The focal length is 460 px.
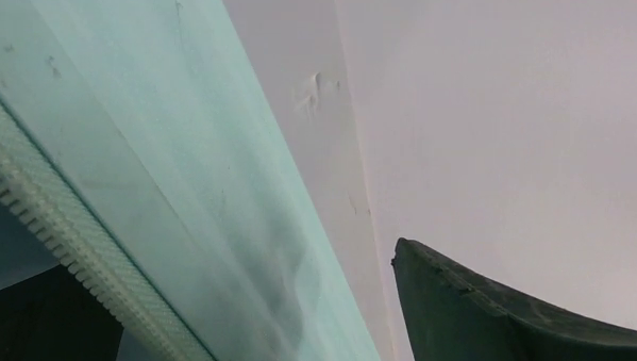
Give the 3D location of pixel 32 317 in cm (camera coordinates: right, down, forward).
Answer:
(-5.4, 2.6, 8.0)

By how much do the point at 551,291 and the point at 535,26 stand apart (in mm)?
354

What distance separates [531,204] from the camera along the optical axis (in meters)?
0.49

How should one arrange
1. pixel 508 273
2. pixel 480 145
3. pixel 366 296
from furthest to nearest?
1. pixel 508 273
2. pixel 366 296
3. pixel 480 145

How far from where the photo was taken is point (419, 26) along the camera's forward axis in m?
0.34

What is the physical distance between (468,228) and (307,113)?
0.23 meters

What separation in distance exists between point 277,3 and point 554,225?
388mm

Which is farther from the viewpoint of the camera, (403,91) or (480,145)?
(480,145)

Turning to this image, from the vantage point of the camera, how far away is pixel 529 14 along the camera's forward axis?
367mm

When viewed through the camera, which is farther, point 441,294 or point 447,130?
point 447,130

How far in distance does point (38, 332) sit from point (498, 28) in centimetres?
36.8

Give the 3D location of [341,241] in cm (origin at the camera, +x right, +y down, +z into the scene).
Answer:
(2.1, 5.8, 43.9)

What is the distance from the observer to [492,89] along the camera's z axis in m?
0.39

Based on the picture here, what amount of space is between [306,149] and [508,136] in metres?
0.19

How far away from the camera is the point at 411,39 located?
0.34m

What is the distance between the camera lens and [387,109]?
1.218 feet

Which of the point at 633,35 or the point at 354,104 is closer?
the point at 354,104

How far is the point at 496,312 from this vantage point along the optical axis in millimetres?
89

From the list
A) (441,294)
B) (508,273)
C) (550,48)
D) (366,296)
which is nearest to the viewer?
(441,294)

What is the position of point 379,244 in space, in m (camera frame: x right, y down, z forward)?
(0.058, 0.063, 0.457)

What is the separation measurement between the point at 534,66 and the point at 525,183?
0.399 ft

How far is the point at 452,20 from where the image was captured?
34.9 centimetres

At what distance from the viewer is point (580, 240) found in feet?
1.78
